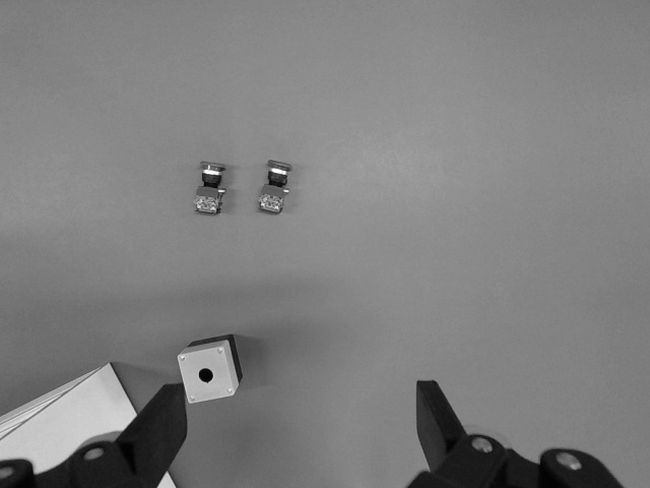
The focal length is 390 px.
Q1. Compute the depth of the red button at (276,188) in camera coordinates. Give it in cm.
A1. ~59.9 cm

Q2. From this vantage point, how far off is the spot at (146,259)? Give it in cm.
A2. ~63.9 cm

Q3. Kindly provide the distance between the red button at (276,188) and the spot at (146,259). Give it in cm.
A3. ~24.7 cm

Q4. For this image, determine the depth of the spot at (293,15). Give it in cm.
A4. ~60.3 cm

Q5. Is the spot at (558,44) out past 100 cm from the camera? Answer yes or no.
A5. no

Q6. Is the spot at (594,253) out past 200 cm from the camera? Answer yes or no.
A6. no

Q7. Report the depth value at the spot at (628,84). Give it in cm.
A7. ~61.3 cm

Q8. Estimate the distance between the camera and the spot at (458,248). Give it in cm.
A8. ~63.7 cm

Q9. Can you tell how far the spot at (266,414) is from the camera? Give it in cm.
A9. ~66.3 cm

